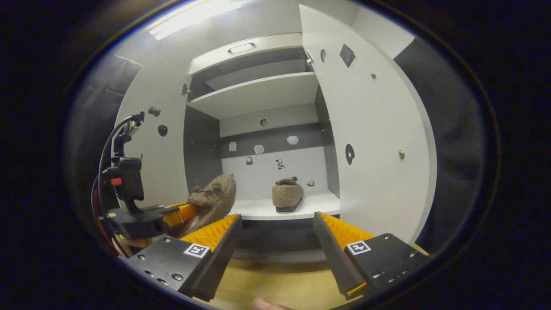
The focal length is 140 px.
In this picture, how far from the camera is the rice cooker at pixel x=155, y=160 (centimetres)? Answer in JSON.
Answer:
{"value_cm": null}
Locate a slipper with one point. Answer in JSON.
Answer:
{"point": [213, 200]}
